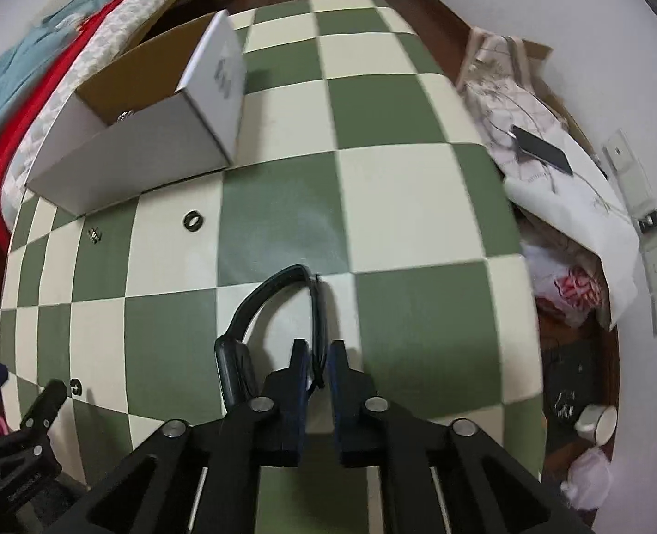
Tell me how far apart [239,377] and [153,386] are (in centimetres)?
7.5

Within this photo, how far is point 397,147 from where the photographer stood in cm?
16.2

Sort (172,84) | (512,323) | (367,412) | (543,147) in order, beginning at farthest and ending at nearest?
1. (543,147)
2. (172,84)
3. (512,323)
4. (367,412)

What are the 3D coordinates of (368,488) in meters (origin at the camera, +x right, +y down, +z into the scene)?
(0.021, 0.111, 0.111)

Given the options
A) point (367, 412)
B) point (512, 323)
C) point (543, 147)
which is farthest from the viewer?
point (543, 147)

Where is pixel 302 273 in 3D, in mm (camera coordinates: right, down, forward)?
(-13, 3, 140)

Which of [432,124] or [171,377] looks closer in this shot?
[171,377]

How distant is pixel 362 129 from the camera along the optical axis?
0.17 metres

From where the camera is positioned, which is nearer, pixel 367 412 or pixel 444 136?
pixel 367 412

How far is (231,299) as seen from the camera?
14.6 cm

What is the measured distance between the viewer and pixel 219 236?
0.16m

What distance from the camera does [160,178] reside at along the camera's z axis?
0.545ft

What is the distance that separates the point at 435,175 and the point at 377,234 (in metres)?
0.05

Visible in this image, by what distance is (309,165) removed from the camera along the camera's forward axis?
0.16m

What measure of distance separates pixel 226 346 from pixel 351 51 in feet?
0.81

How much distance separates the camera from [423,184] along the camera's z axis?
0.502 feet

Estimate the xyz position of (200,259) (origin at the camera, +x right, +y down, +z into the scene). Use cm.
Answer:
(-7.4, -0.5, 15.4)

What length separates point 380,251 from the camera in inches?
5.69

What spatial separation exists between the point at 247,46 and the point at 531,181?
0.49 meters

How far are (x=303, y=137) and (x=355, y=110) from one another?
42 mm

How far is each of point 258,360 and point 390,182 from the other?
12.0cm

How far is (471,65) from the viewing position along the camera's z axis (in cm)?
44.0

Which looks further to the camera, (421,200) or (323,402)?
(421,200)
